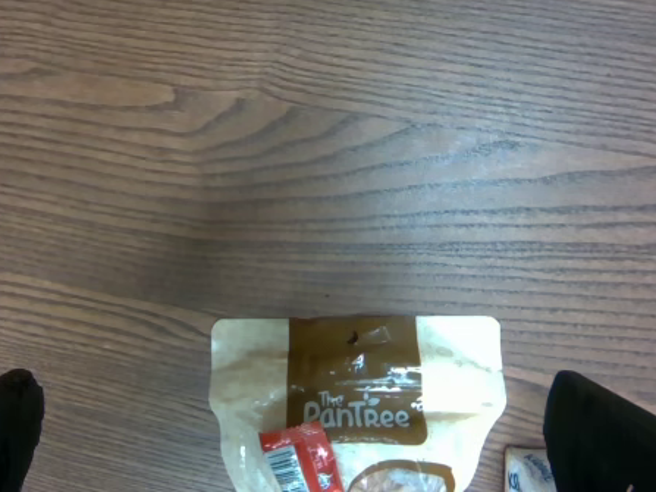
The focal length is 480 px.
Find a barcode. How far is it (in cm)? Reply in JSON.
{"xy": [281, 457], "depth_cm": 23.9}
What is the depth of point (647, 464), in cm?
7.0
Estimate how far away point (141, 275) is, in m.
0.275
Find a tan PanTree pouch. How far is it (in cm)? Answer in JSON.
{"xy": [392, 376], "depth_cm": 24.8}
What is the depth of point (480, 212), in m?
0.252
